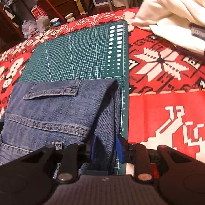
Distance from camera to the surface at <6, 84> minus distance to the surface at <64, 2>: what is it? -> roughly -1.031 meters
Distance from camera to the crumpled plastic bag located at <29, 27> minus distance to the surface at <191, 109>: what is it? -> roughly 1.555 meters
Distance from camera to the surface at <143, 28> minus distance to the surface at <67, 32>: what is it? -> roughly -0.114 meters
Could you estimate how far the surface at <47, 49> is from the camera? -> roughly 0.352 meters
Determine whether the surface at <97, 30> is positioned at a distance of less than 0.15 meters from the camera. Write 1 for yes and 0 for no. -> 0
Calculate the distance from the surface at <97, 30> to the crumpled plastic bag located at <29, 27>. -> roughly 2.084 meters
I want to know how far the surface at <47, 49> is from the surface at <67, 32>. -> roughly 0.087 meters
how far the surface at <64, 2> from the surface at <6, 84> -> roughly 1.648 meters
